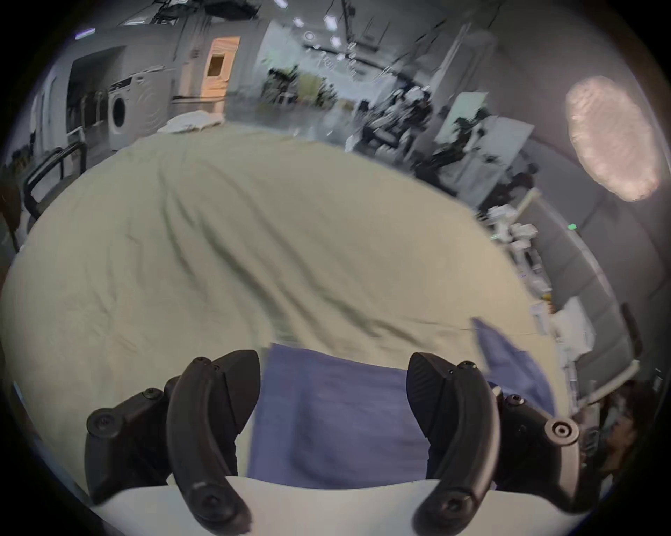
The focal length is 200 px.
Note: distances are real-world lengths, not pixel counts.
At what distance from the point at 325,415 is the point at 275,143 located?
0.70m

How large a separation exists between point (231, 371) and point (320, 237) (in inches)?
9.81

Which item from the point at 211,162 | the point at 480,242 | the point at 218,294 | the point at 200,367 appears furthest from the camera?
the point at 480,242

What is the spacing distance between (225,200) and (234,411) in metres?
0.32

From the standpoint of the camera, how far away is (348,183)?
48.8cm

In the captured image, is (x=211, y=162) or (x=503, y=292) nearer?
(x=211, y=162)

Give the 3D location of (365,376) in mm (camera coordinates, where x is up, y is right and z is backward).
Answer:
(-110, 30, -182)

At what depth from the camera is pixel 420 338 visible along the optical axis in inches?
9.36

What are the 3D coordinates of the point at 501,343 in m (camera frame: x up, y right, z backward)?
(-0.150, 0.332, -0.287)

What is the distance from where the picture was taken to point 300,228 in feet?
0.98

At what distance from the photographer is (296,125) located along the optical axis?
2887mm

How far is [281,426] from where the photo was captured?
128 mm

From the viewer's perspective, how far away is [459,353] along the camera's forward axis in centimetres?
24.0

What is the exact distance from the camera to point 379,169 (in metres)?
0.69

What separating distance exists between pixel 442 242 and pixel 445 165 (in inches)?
97.07

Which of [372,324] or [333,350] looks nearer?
[333,350]

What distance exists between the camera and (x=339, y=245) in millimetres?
304

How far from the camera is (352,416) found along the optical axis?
151mm

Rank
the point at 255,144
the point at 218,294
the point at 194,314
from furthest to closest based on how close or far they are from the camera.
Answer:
the point at 255,144 → the point at 218,294 → the point at 194,314

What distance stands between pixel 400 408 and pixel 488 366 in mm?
203

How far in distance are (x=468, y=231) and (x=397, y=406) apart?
0.68m

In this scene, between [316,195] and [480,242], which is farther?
[480,242]

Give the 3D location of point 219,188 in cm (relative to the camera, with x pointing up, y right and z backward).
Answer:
(14.8, -21.3, -30.4)
